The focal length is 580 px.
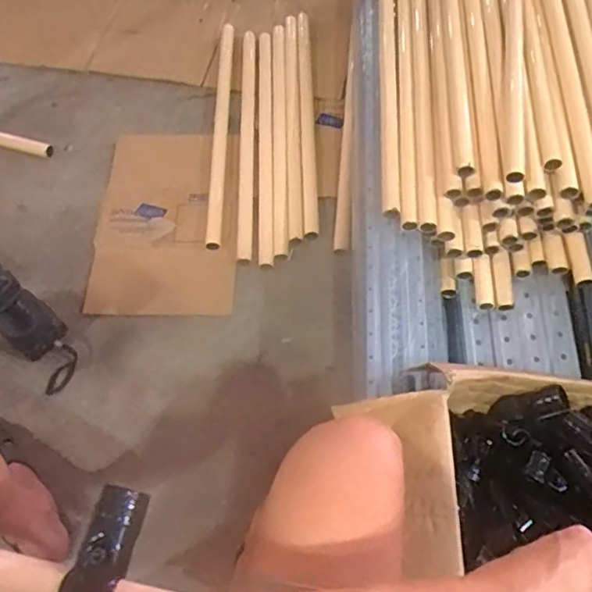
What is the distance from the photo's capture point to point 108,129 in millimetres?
1159

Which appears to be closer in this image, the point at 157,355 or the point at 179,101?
the point at 157,355

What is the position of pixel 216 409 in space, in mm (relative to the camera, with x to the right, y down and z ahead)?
(-124, 178, 912)

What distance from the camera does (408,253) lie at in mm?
870

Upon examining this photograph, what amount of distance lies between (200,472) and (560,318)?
1.960 feet

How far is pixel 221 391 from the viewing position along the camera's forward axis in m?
0.931

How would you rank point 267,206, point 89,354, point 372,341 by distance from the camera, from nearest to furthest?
1. point 372,341
2. point 89,354
3. point 267,206

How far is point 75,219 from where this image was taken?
1069mm

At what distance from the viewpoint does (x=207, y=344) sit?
3.209ft

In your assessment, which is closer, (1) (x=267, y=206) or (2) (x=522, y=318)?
(2) (x=522, y=318)

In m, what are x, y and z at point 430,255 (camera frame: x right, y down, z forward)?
(0.209, -0.063, 0.905)

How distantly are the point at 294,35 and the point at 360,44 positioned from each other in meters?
0.234

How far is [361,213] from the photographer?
0.933 meters

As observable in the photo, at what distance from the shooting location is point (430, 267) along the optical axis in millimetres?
882

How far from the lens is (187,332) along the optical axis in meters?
0.991

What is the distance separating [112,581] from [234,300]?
0.689 meters

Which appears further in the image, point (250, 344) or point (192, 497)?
point (250, 344)

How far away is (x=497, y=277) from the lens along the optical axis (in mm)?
896

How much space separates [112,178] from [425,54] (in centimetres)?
60.8

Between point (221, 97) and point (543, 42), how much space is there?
606mm

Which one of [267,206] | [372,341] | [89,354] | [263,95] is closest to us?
[372,341]

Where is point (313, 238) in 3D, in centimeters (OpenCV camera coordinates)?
(3.2, -10.3, 104.7)

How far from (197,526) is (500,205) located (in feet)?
2.116
